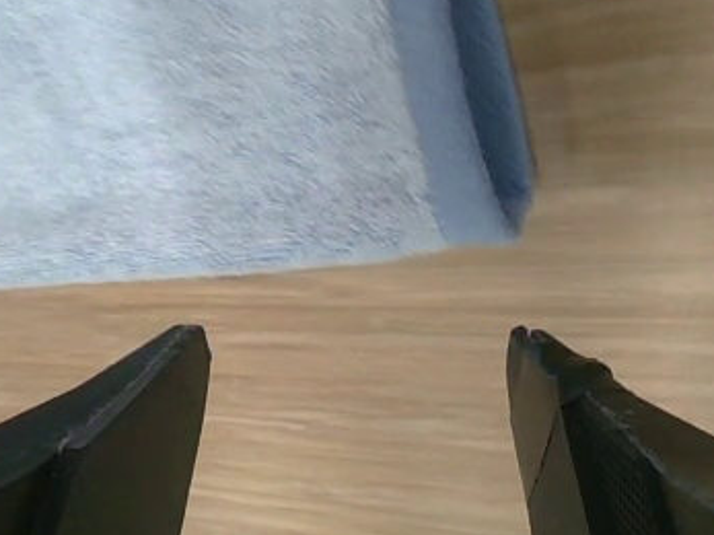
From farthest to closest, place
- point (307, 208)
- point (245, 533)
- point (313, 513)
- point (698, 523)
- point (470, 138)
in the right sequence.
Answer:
point (245, 533) > point (313, 513) > point (307, 208) > point (470, 138) > point (698, 523)

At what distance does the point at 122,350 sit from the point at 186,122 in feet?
0.32

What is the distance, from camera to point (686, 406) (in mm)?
199

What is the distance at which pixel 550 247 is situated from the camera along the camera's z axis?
193 mm

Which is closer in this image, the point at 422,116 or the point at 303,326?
the point at 422,116

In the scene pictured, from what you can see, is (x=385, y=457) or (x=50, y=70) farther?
(x=385, y=457)

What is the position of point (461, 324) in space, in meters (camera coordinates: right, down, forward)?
(0.028, 0.015, 0.214)

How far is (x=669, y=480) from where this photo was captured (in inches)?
3.15

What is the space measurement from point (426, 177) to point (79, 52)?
104 mm

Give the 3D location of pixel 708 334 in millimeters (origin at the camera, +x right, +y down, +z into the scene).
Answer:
(83, 16, 187)

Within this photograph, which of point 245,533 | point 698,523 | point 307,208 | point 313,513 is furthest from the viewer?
point 245,533

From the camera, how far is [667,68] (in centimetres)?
16.2

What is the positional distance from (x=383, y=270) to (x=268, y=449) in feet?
0.29

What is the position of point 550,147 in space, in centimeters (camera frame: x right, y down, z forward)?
(4.4, -2.7, 18.0)

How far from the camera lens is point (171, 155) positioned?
0.23 meters

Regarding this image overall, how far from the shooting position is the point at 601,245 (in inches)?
7.37

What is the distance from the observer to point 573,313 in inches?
7.84

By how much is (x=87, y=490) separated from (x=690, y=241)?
140mm

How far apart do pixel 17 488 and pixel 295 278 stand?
0.16 m

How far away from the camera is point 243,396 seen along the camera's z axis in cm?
26.3

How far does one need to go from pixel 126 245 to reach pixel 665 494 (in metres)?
0.19

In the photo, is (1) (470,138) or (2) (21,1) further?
(2) (21,1)

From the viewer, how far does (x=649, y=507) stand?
8.0 cm
